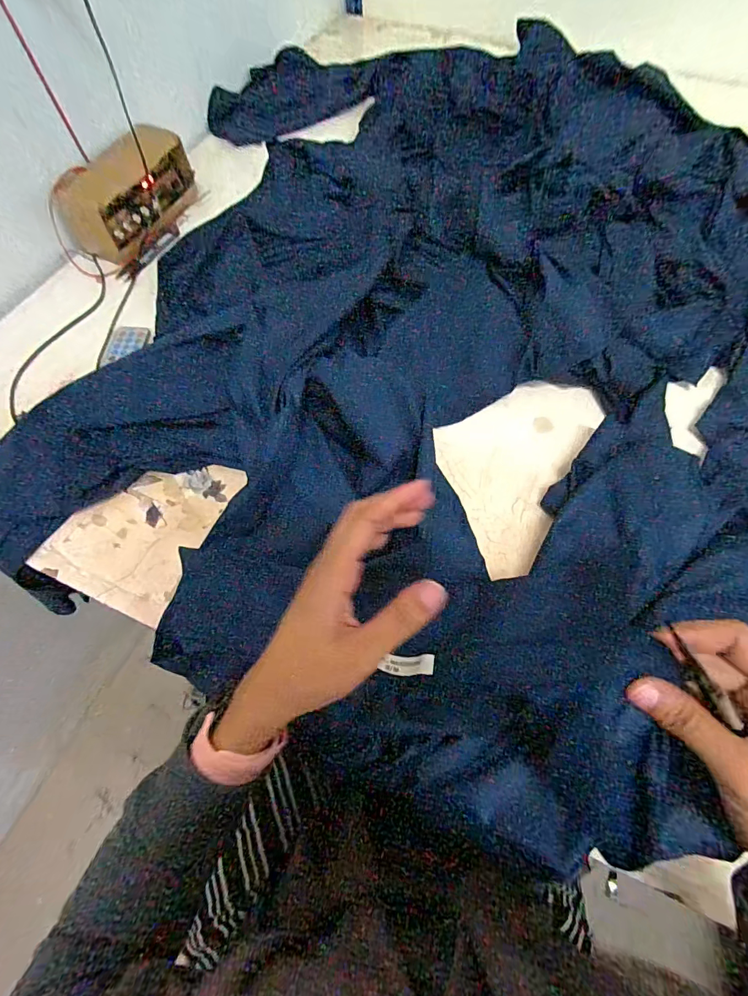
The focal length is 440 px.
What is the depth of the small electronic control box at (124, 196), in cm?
58.8
